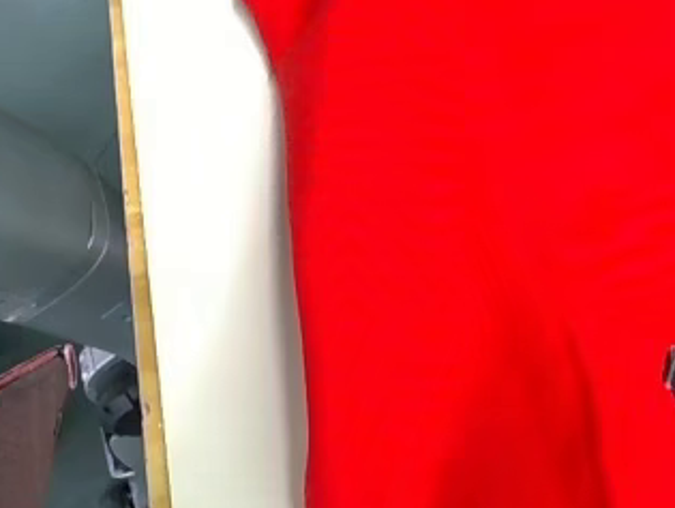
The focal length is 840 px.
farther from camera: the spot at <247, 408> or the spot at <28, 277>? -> The spot at <28, 277>.
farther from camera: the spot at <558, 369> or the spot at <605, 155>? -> The spot at <605, 155>.
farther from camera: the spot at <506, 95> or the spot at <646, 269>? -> The spot at <506, 95>.
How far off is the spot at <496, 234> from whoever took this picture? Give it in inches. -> 7.5 inches.
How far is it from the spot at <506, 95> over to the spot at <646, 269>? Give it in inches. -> 2.3 inches.
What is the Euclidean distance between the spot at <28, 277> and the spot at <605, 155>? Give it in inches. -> 13.2 inches.
